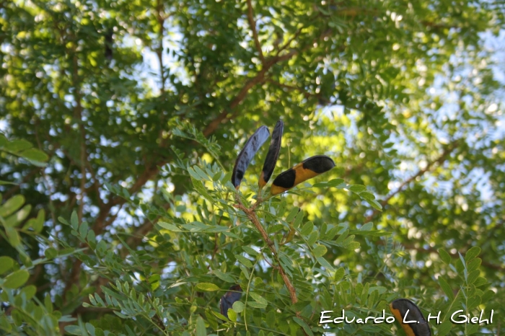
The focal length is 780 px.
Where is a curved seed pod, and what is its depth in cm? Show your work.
Position in the image: (272, 154)
Edge pixels: (262, 187), (281, 120)
Size in pixels = √((281 - 262)² + (187 - 120)²) = 70 px
True size ≈ 8.5 cm
Depth = focal length · true size / size in pixels = 780 · 8.5 / 70 = 94.7 cm
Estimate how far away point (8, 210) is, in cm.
75.9
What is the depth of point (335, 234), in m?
1.000
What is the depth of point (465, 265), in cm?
98.5
